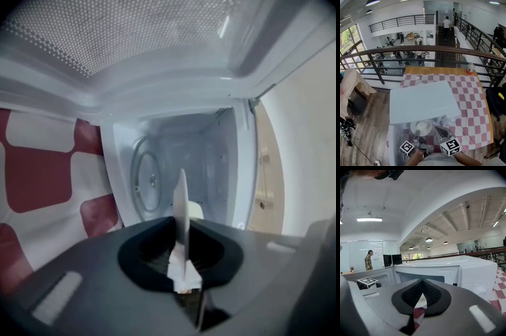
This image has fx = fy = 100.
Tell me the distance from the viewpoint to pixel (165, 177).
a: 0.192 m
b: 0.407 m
b: 0.407 m
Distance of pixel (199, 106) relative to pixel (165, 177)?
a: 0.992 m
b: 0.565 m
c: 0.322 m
c: 0.322 m
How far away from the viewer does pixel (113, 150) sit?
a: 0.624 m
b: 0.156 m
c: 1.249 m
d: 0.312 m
b: 0.156 m
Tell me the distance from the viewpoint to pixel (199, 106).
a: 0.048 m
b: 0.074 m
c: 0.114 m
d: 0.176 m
c: 0.114 m
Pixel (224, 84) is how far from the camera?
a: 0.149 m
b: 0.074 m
b: 0.074 m
